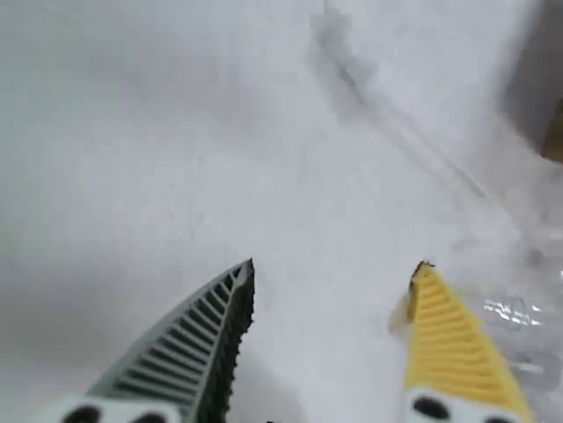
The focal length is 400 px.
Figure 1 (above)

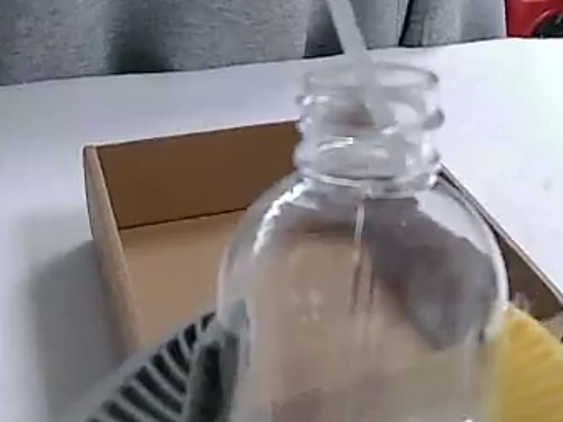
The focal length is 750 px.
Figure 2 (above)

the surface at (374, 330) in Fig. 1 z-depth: 22.9 cm
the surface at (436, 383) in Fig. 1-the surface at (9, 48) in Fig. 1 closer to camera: the surface at (436, 383) in Fig. 1
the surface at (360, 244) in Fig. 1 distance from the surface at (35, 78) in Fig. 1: 18.6 cm
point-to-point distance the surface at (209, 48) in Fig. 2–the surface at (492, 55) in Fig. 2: 23.0 cm
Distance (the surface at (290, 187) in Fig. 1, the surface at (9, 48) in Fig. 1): 15.5 cm
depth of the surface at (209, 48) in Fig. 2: 55.1 cm
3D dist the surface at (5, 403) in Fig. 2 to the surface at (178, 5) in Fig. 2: 30.6 cm
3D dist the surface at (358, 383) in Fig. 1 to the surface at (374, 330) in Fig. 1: 3.8 cm
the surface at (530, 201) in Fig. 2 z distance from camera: 44.7 cm
